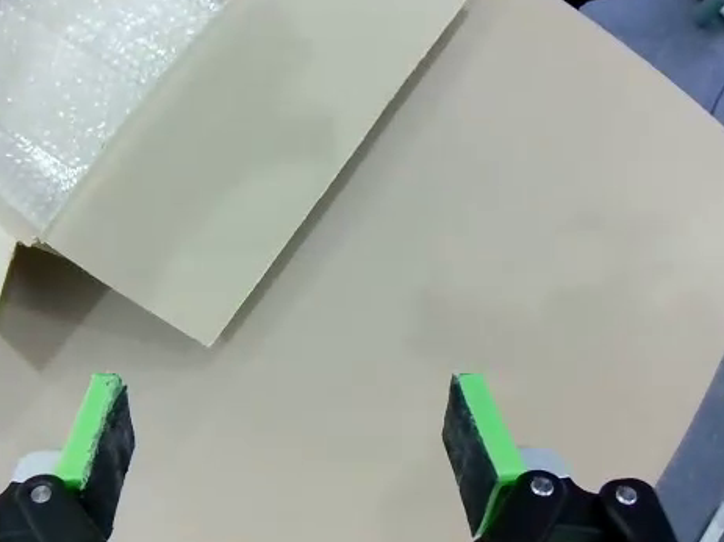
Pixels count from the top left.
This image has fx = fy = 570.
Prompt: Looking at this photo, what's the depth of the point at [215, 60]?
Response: About 30.5cm.

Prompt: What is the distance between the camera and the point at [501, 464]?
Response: I'd estimate 10.4cm.

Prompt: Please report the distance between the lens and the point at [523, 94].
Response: Its depth is about 40.9cm.

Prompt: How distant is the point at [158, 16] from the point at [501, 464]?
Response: They're about 41.1cm apart.

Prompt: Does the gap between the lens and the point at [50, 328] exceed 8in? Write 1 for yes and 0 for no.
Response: 1

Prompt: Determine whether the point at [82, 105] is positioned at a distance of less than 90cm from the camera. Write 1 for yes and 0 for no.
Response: 1

